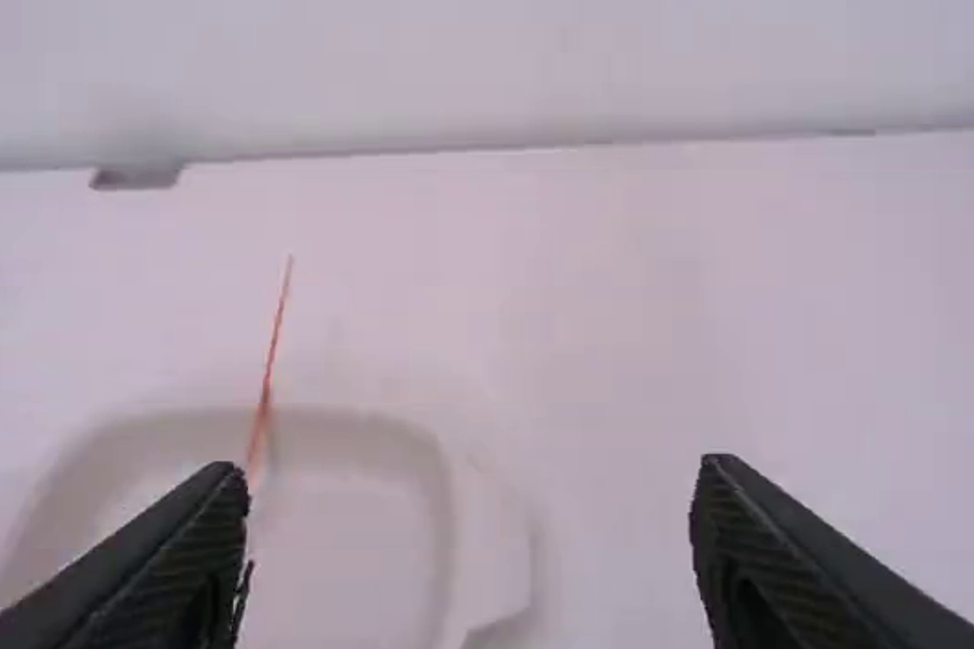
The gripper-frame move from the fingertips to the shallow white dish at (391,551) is 36 millimeters to the left, 190 millimeters down and 152 millimeters forward.
